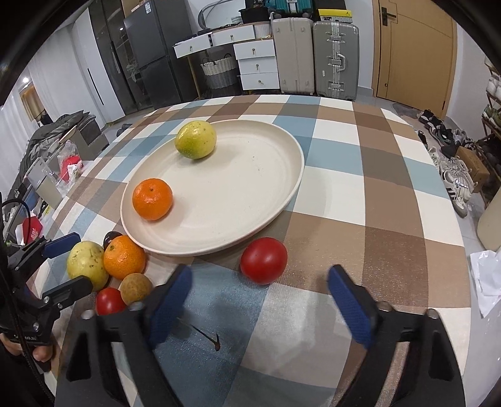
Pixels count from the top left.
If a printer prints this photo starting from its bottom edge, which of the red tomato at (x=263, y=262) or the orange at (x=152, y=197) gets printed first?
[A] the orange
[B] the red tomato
B

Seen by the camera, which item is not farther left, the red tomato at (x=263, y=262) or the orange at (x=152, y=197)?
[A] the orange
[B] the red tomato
B

